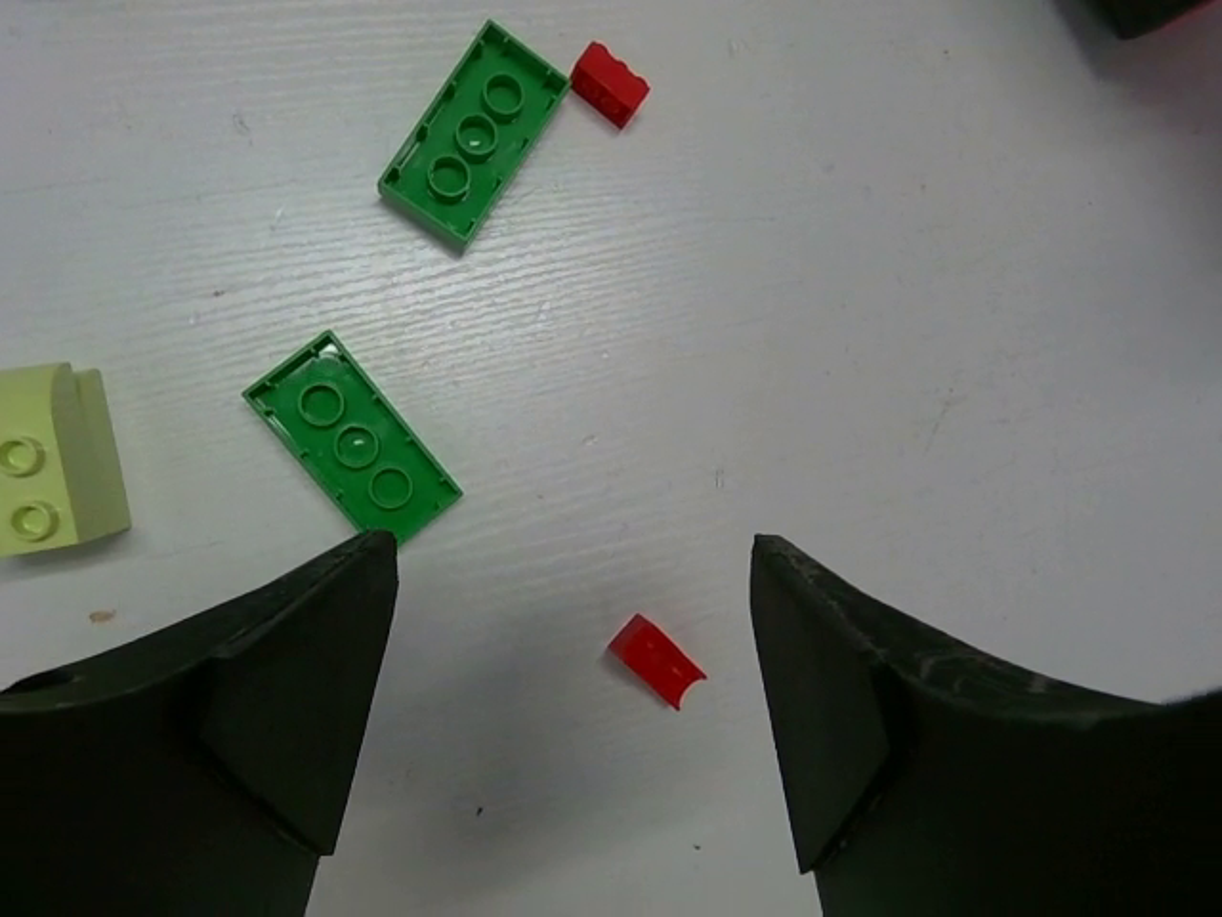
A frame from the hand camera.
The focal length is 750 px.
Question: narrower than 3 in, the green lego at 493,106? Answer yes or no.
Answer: Yes.

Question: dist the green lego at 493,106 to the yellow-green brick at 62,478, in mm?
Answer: Around 164 mm.

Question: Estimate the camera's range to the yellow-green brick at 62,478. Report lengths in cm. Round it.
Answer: Around 18 cm.

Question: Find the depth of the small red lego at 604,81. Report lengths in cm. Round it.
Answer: Around 24 cm.

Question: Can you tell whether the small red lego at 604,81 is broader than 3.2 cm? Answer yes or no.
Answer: No.

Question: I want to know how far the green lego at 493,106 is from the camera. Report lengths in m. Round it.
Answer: Around 0.24 m.

